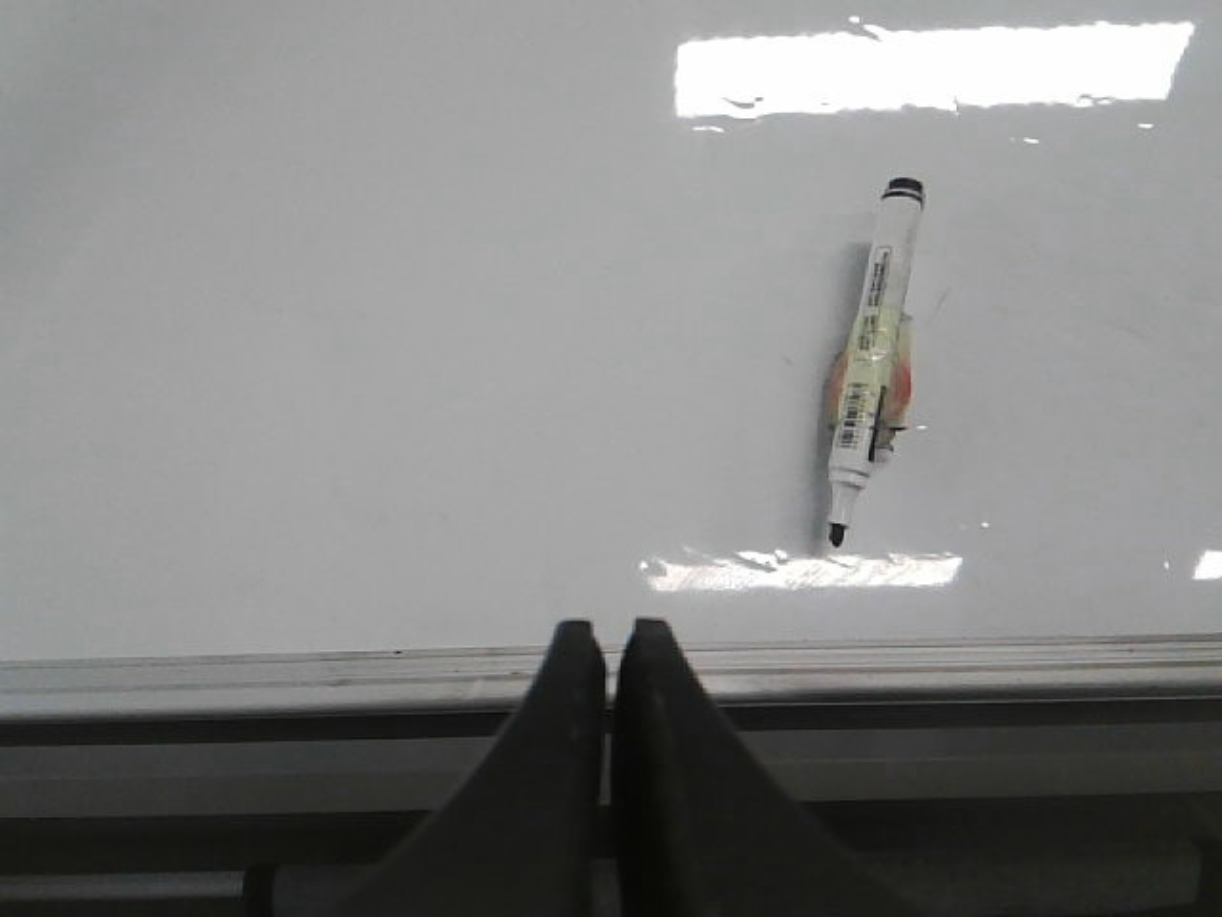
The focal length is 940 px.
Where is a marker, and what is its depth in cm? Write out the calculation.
Position in the image: (871, 383)
Edges: (840, 359), (907, 364)
Size in the image = sqrt((907 - 840)**2 + (364 - 359)**2) = 67 px
Real size ~ 2.4 cm
Depth = focal length * real size / size in the image = 940 * 2.4 / 67 = 33.7 cm
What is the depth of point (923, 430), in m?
0.349
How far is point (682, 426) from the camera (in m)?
0.349
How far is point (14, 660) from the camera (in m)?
0.330
